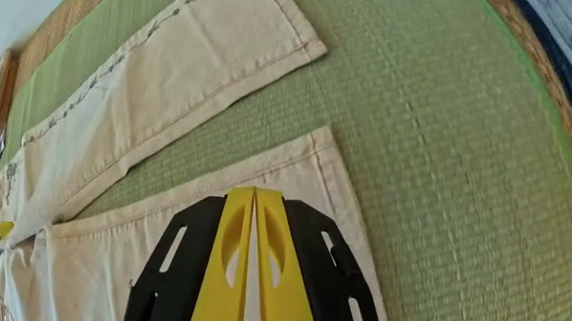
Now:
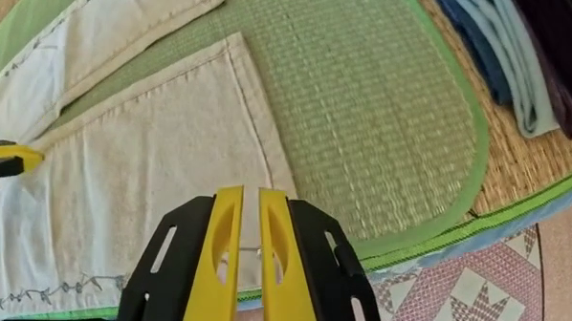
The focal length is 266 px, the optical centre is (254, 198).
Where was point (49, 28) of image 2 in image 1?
[106, 65]
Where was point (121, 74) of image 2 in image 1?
[198, 149]
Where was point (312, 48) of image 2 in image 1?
[443, 155]
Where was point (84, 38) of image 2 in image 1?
[149, 88]
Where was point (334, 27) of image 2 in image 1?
[467, 126]
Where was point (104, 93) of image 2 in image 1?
[178, 168]
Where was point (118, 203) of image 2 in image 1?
hidden
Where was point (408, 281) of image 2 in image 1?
out of view
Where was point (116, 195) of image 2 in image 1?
hidden
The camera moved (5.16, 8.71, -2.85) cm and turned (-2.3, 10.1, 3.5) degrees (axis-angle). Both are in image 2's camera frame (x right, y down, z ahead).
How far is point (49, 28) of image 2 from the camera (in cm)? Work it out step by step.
Match in image 1: (106, 65)
Lens distortion: too large to triangulate
Depth by eye ≈ 31.9 cm
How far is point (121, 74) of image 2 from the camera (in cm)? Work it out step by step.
Match in image 1: (198, 149)
Lens distortion: too large to triangulate
Depth by eye ≈ 26.1 cm
